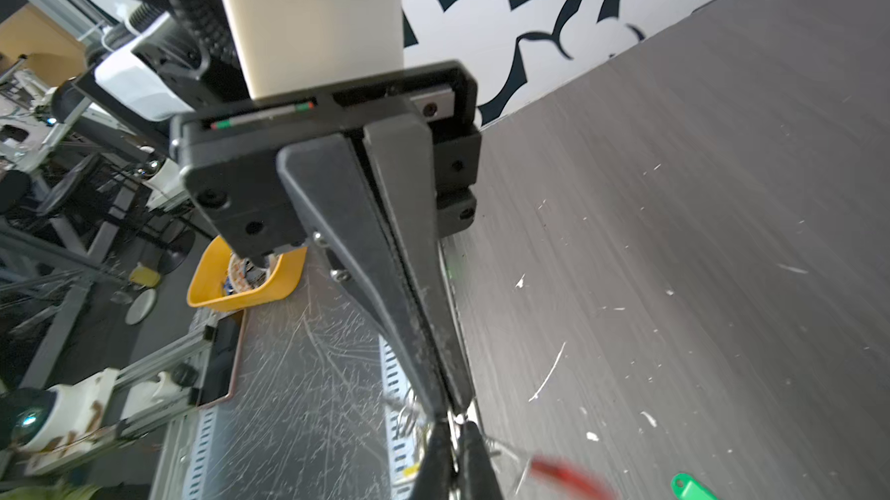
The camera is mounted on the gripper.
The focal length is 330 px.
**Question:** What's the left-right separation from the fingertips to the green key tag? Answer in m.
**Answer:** right by 0.22 m

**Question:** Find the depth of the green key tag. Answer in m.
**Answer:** about 0.30 m

